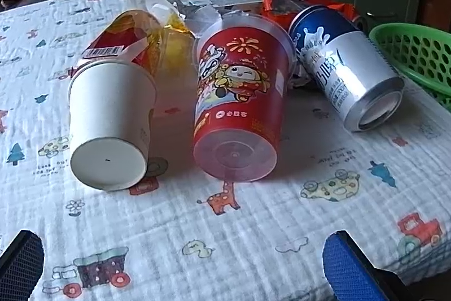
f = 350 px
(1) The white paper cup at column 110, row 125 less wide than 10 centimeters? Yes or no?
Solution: yes
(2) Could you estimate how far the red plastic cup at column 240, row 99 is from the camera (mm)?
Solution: 222 millimeters
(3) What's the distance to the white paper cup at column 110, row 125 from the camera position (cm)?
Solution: 22.4 centimeters
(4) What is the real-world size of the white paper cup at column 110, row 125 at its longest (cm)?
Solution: 10.0 centimeters
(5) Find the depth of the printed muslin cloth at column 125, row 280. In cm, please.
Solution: 19.0 centimeters
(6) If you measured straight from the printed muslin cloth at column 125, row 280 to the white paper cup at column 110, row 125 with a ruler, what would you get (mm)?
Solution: 99 millimeters
